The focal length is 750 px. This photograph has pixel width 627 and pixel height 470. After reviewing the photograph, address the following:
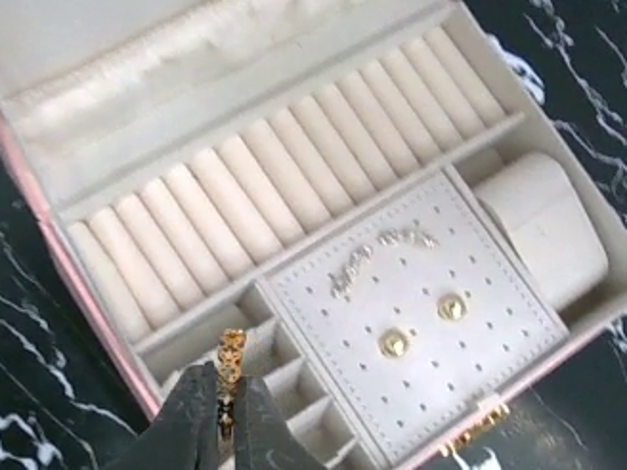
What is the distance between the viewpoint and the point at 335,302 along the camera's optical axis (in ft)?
1.072

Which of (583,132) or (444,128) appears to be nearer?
(444,128)

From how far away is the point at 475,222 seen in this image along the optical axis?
0.355 meters

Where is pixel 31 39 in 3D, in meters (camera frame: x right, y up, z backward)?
(-0.096, 0.067, -0.250)

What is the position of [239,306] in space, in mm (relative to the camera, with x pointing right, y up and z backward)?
(-33, -32, -328)

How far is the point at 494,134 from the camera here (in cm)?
37.1

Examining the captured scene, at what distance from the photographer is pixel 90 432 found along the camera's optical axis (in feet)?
1.170

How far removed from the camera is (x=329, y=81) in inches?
14.33

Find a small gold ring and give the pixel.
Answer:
[234, 342]

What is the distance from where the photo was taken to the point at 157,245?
1.061ft

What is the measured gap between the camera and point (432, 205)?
1.160 ft

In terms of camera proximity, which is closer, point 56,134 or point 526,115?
point 56,134

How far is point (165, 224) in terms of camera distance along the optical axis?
1.075ft

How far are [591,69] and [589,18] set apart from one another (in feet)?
0.121

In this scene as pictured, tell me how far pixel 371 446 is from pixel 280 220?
107mm

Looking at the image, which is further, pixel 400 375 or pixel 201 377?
pixel 400 375

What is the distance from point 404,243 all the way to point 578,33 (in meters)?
0.238

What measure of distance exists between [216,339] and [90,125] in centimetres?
10.6
